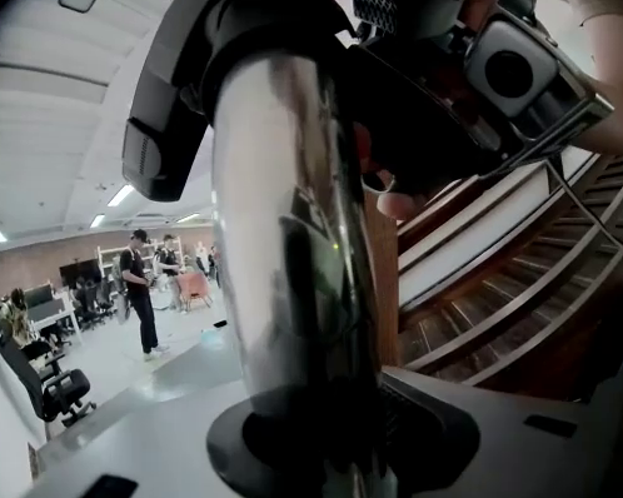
The 3D distance between the spot at (496, 367) and the spot at (465, 278) comes to 48.6 centimeters.
The photo places the spot at (496, 367) at a depth of 42.9 centimeters.
The straight-line distance between the spot at (501, 255) and the spot at (420, 317) is 27.5 centimeters.
The spot at (420, 317) appears at a camera distance of 43.9 centimeters.
The distance from the camera to the spot at (465, 278) is 38.3 centimeters.
In this image, the depth of the spot at (501, 255) is roughly 34.3 centimeters.
